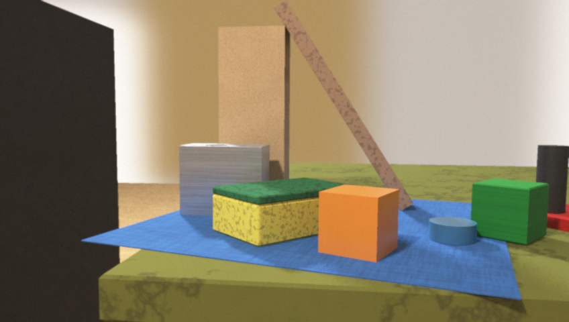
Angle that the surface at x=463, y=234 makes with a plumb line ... 0 degrees
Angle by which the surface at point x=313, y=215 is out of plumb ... 0 degrees
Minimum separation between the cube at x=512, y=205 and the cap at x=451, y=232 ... 6 mm
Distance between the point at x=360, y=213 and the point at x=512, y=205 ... 130 mm
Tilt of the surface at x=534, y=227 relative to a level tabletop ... 90 degrees
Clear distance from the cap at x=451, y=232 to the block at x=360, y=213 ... 36 mm
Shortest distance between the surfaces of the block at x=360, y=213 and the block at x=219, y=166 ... 103 mm
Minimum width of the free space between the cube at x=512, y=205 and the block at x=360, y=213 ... 77 mm
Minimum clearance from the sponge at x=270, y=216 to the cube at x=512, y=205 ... 94 mm
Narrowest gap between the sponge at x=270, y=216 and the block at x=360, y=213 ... 19 mm
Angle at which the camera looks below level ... 5 degrees
